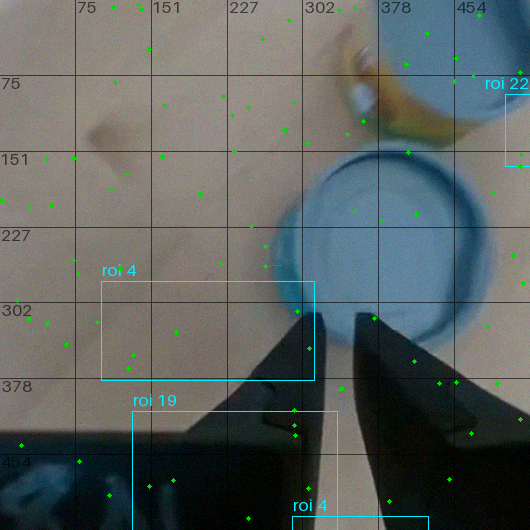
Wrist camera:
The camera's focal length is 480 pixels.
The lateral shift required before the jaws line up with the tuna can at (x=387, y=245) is 2.1 cm to the right.
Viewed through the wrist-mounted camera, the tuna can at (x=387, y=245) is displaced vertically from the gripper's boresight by 0.9 cm up.
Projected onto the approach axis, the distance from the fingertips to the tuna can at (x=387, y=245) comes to 4.3 cm.
